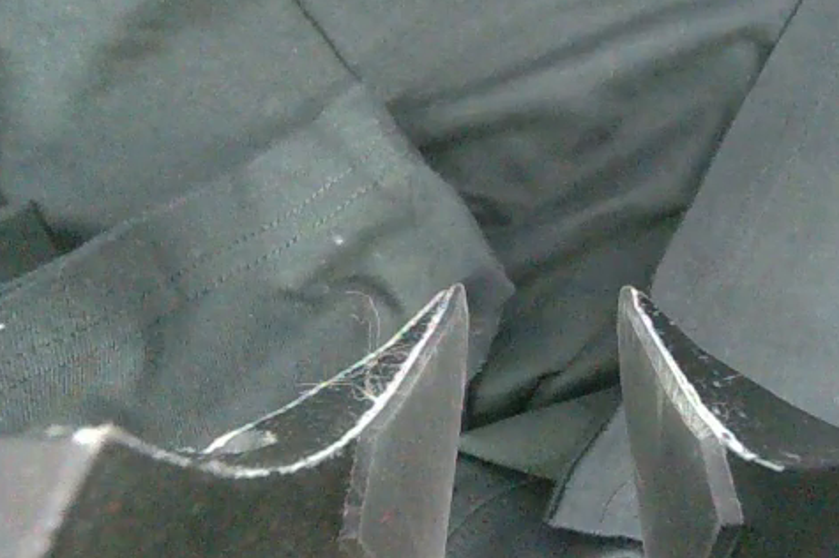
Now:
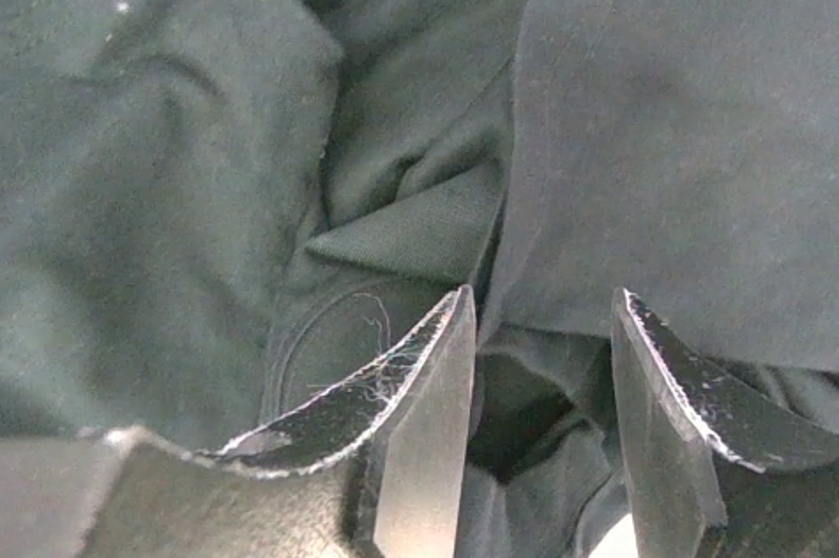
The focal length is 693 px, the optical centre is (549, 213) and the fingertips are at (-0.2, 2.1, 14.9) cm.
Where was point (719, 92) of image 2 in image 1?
out of view
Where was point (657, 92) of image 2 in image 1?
[787, 322]
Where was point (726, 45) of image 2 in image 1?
out of view
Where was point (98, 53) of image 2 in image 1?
[311, 273]
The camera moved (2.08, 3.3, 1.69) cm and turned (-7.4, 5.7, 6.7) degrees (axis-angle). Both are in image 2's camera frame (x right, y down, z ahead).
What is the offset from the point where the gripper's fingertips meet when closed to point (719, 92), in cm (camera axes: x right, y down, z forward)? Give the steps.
Match in image 1: out of view, so can't triangulate
Estimated depth ≈ 19.1 cm
Right of the camera = (x - centre x) × depth / focal length = (719 - 549) × 19.1 / 693 = 4.7 cm
Down from the camera = (y - centre y) × depth / focal length = (92 - 213) × 19.1 / 693 = -3.3 cm
From the fingertips = (right, down, depth) - fingertips = (4.7, -3.3, 19.1) - (-0.2, 2.1, 14.9) = (4.9, -5.4, 4.2) cm
If I closed now, would that point be between the fingertips? no
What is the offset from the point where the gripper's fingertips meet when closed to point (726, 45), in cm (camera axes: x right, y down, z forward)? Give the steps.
Match in image 1: out of view, so can't triangulate
Estimated depth ≈ 19.0 cm
Right of the camera = (x - centre x) × depth / focal length = (726 - 549) × 19.0 / 693 = 4.9 cm
Down from the camera = (y - centre y) × depth / focal length = (45 - 213) × 19.0 / 693 = -4.6 cm
From the fingertips = (right, down, depth) - fingertips = (4.9, -4.6, 19.0) - (-0.2, 2.1, 14.9) = (5.1, -6.7, 4.1) cm
If I closed now, would that point be between the fingertips? no
